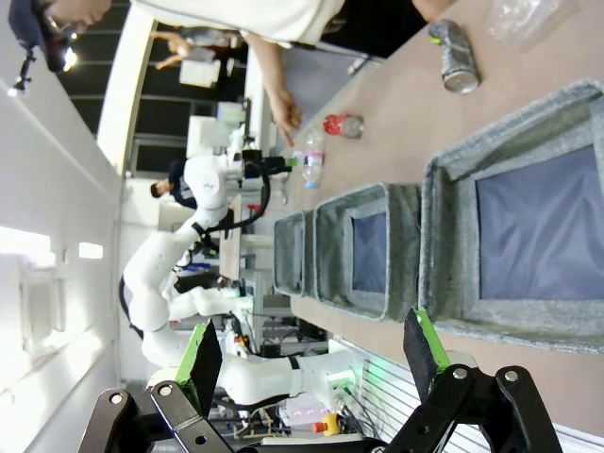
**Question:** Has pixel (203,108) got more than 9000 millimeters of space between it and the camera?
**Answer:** no

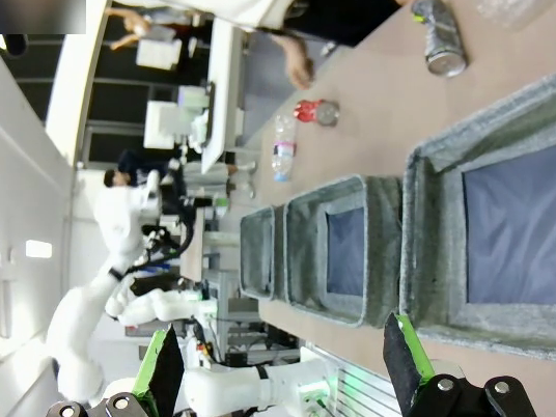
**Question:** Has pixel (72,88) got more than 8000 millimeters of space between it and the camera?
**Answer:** no

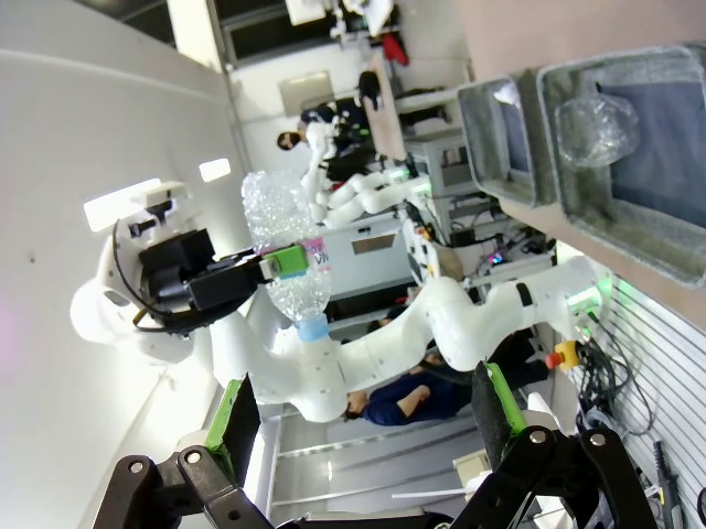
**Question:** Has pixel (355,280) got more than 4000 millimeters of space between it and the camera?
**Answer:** yes

